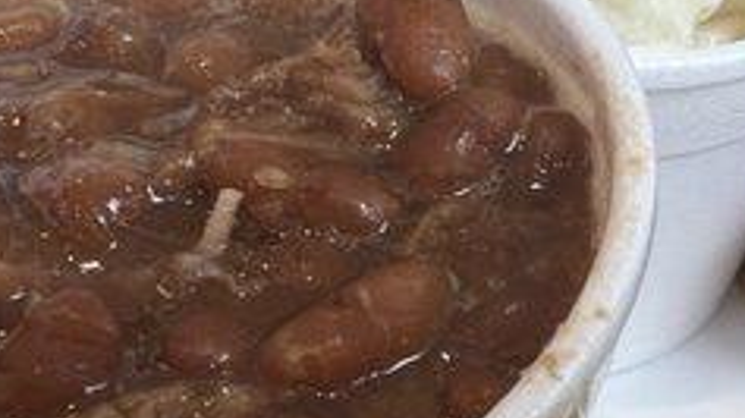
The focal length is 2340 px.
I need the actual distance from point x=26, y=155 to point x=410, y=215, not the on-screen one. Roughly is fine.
Looks like 4 cm.
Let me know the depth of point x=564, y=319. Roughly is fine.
Depth: 22 cm.
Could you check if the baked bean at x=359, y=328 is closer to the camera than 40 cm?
yes
